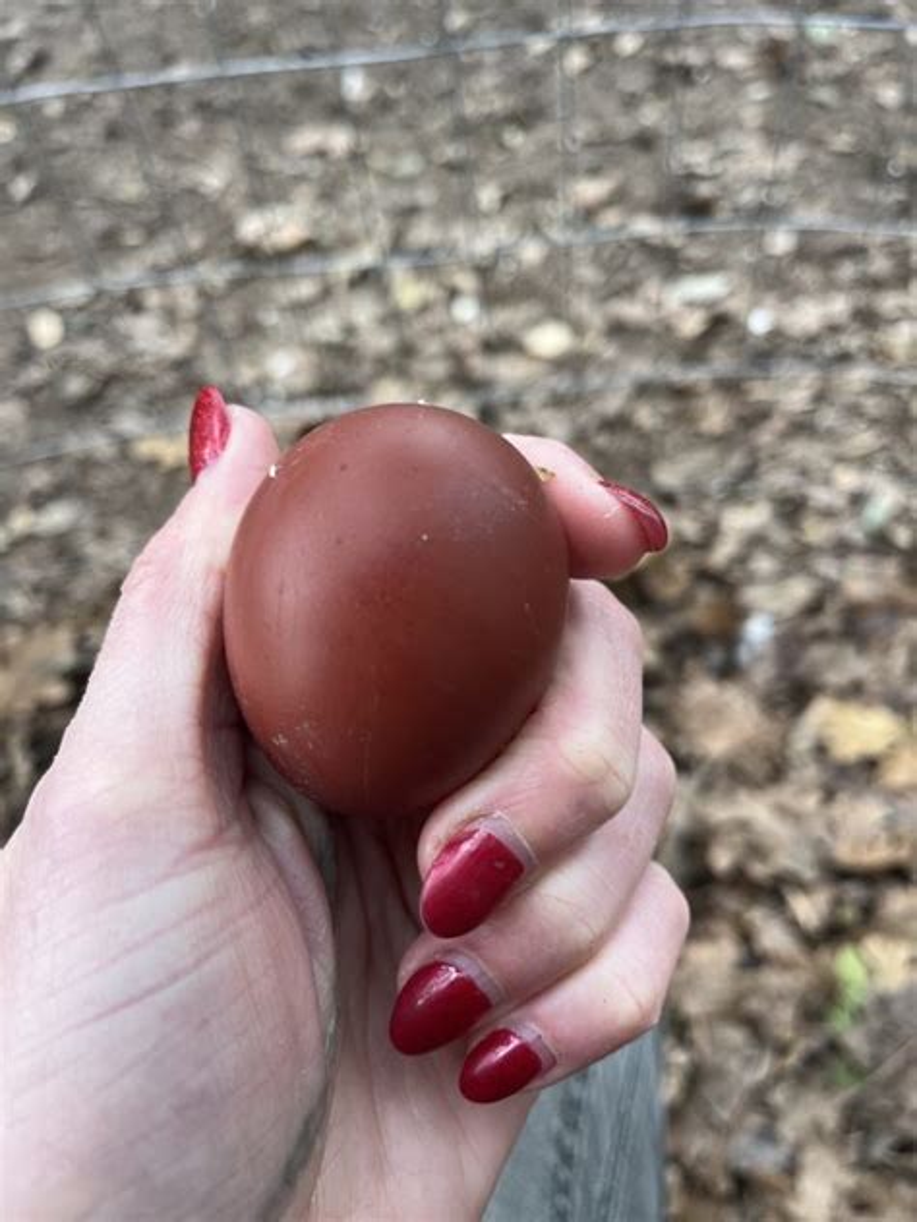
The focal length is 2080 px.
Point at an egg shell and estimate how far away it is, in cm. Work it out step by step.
Pixel: (395, 606)
Edges: (349, 811), (438, 408)
Size in the image = sqrt((438 - 349)^2 + (811 - 408)^2) = 413 px
Real size: about 5.6 cm
Depth = focal length * real size / size in the image = 2080 * 5.6 / 413 = 28.2 cm
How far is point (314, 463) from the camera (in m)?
0.287
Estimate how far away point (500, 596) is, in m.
0.282
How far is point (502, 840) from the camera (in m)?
0.296
